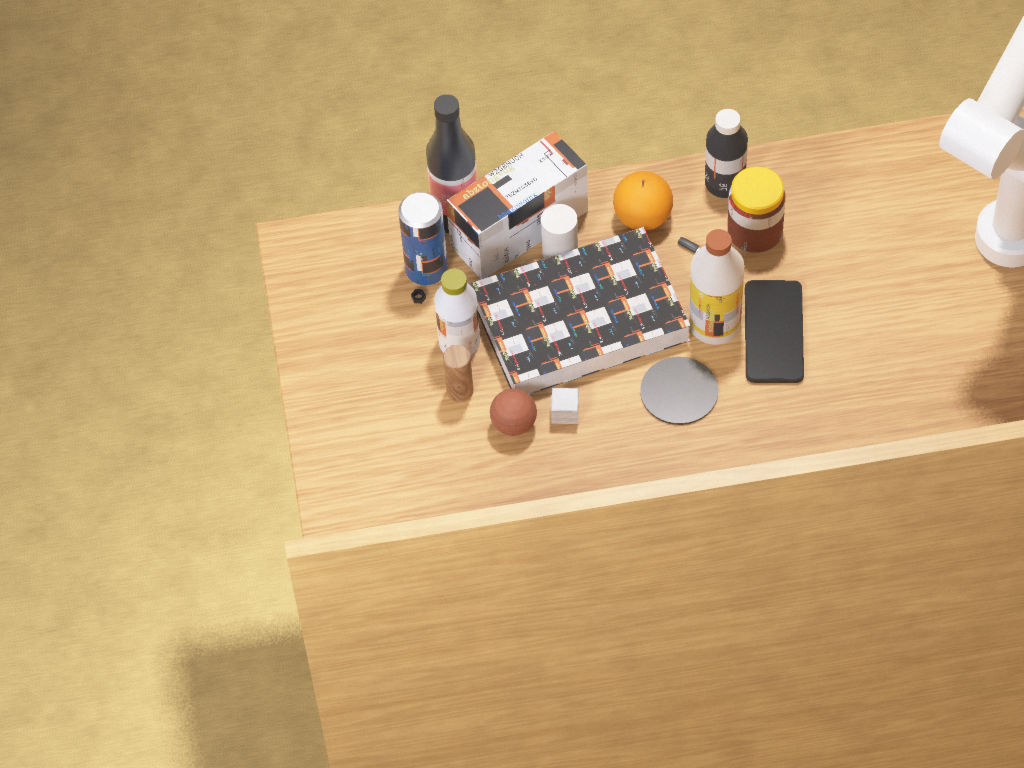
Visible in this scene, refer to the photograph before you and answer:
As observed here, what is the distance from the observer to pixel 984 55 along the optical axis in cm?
483.0

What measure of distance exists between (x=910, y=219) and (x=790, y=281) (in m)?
0.181

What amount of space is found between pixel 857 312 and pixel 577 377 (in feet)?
1.165

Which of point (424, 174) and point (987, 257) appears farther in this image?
point (424, 174)

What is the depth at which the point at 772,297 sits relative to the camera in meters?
3.679

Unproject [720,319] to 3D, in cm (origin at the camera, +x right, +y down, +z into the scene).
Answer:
(25.1, -7.8, 360.8)

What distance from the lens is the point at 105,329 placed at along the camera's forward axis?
4613 millimetres

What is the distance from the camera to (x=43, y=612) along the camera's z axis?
14.304 ft

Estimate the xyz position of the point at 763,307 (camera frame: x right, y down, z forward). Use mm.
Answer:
(308, -94, 3672)

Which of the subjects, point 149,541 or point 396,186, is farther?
point 396,186

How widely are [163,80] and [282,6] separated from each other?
0.783ft

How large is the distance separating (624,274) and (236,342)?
1080 mm

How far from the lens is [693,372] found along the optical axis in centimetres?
363.1

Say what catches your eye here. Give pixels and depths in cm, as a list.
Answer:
- jar (756, 209): 364.2 cm

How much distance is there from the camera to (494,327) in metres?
3.638

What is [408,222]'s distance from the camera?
3.605m

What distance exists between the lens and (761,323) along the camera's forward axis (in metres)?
3.660
